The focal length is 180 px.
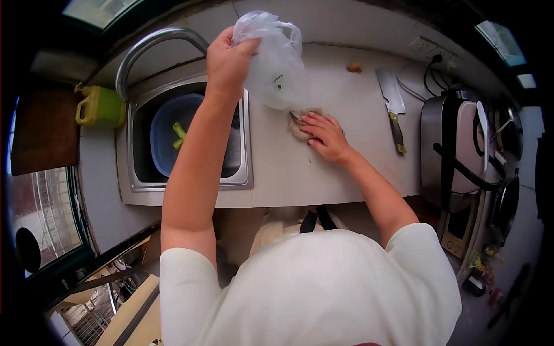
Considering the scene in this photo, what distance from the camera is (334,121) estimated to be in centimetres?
43.1

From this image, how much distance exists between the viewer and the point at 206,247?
9.30 inches

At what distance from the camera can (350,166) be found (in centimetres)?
39.2

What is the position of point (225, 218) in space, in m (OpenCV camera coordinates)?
(-0.467, 0.360, 1.485)

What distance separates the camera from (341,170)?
18.24 inches

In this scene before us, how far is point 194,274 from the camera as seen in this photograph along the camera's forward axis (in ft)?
0.58

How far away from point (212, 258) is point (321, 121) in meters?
0.39

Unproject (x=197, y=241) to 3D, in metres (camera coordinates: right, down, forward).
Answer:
(-0.118, 0.094, 0.225)

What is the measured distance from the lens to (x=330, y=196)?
1.523 feet

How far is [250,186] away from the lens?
1.598ft

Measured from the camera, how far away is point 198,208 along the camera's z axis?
0.23 m

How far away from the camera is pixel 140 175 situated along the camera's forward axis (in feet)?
1.76

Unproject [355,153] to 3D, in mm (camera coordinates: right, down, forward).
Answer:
(184, -56, 394)

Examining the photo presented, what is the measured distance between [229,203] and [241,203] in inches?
1.64
